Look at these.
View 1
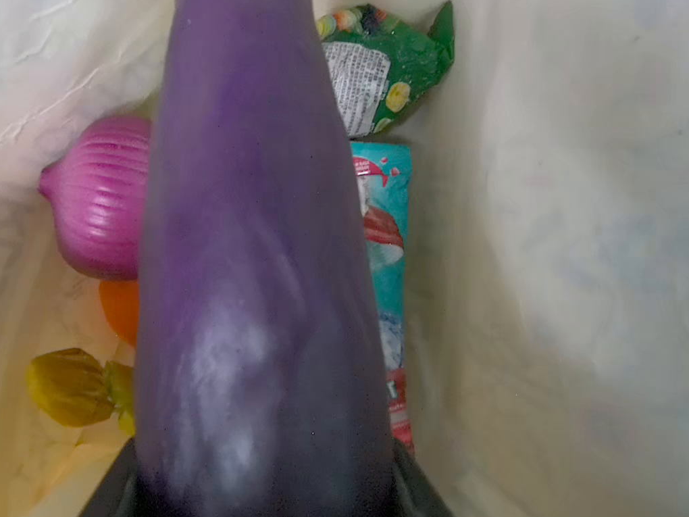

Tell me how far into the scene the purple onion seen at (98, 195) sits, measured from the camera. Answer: 17.6 centimeters
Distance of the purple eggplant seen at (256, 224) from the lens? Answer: 7.5 centimeters
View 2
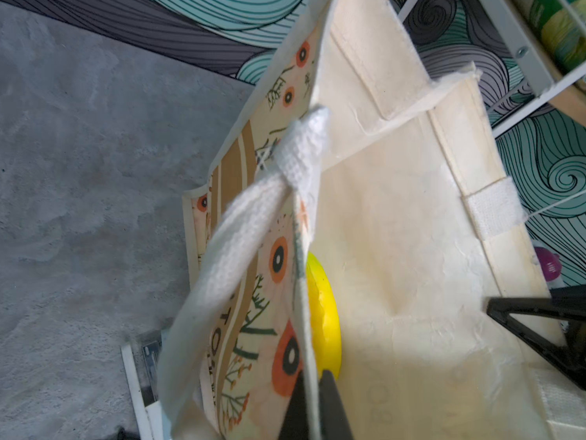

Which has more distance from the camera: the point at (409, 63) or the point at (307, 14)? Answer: the point at (409, 63)
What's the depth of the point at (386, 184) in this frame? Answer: 24.2 centimeters
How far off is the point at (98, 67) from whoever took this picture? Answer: 42.2 centimeters
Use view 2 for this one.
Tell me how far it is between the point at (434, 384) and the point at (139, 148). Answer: 46.0 centimeters
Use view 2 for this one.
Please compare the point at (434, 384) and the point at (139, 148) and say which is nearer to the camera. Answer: the point at (434, 384)
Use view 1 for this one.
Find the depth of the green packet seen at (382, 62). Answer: 21.4 centimeters
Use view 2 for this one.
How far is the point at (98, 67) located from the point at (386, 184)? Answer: 45.4 centimeters
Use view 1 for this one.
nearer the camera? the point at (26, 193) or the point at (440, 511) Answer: the point at (440, 511)
